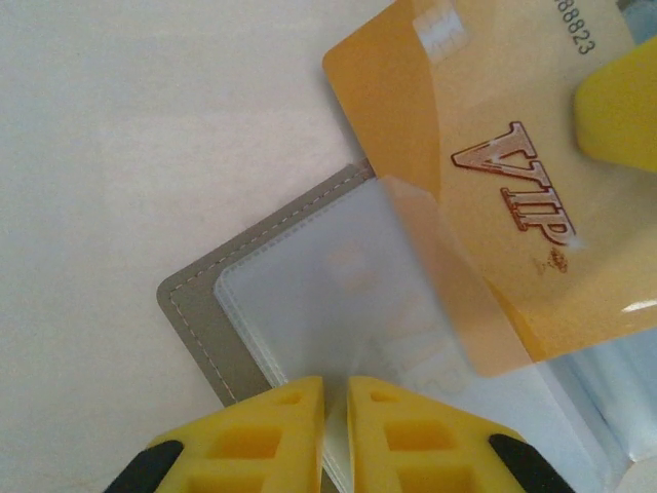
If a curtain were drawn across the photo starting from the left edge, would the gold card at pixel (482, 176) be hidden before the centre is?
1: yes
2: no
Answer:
2
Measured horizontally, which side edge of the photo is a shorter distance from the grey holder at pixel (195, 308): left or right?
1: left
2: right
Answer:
1
